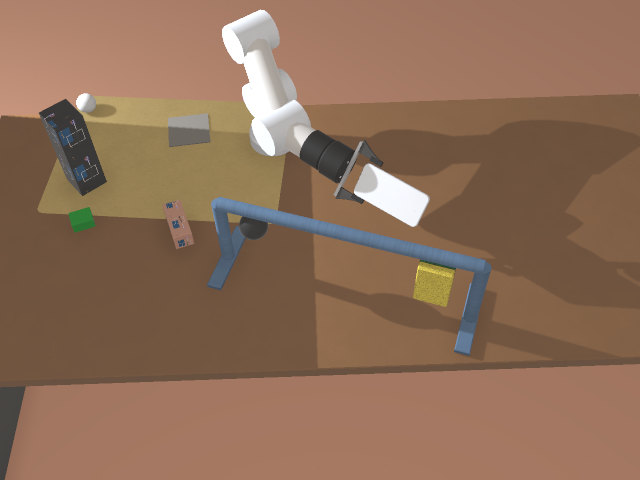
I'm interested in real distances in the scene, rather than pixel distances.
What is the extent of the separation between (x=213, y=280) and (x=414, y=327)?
417 mm

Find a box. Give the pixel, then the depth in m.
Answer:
(73, 146), 1.579 m

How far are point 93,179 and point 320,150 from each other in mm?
550

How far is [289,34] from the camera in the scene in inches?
120.94

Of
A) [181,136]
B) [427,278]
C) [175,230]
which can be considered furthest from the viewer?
[181,136]

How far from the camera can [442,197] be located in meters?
1.67

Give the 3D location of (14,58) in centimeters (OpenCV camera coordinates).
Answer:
(-123.0, -73.0, 300.9)

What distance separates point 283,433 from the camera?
2030 millimetres

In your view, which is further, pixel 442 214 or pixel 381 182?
pixel 442 214

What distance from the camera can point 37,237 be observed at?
5.305ft

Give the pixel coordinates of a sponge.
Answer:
(433, 282)

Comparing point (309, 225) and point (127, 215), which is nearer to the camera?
point (309, 225)

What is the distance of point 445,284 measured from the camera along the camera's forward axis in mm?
1365

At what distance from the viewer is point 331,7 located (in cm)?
317.7

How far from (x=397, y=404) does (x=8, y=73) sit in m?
2.03

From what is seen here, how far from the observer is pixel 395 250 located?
1350 millimetres

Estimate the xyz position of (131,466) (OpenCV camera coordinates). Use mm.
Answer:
(-500, 601, 1982)

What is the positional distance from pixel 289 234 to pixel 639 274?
0.73 metres

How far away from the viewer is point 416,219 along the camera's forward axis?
1.45 metres
